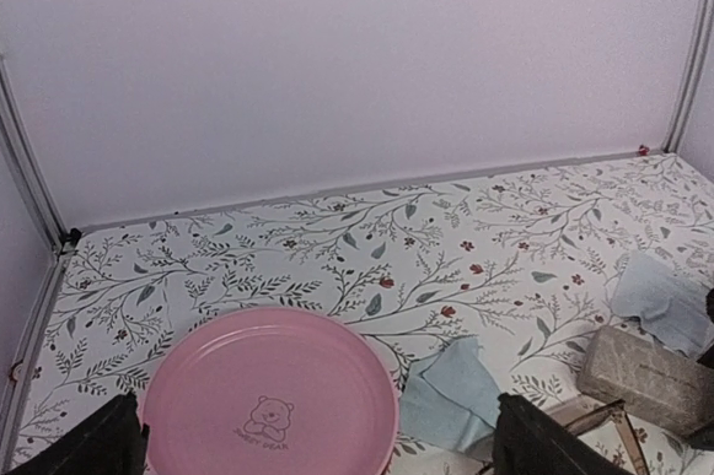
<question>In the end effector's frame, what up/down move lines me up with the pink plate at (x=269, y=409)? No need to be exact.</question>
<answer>7in down.</answer>
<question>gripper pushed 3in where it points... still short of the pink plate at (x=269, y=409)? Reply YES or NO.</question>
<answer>YES.</answer>
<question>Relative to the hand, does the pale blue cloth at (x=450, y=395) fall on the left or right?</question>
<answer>Right.</answer>
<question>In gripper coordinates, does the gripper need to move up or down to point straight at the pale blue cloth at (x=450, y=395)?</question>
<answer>Down.</answer>
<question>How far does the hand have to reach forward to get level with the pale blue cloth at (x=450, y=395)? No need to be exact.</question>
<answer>6in.</answer>
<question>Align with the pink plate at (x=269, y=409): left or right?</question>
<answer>Left.</answer>
